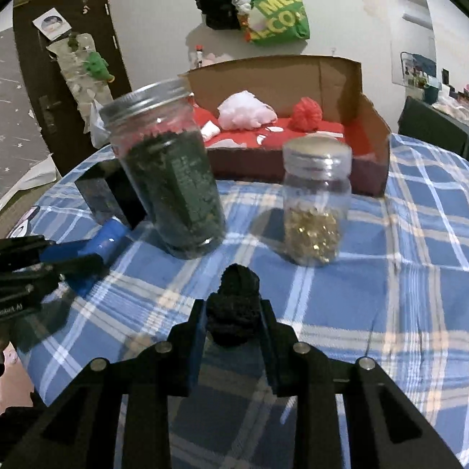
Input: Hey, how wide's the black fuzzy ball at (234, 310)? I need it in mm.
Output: 28 millimeters
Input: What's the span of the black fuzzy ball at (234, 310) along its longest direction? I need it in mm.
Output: 47 millimeters
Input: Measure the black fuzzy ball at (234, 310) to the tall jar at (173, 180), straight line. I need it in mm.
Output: 82 millimeters
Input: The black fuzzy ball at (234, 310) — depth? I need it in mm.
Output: 108 millimeters
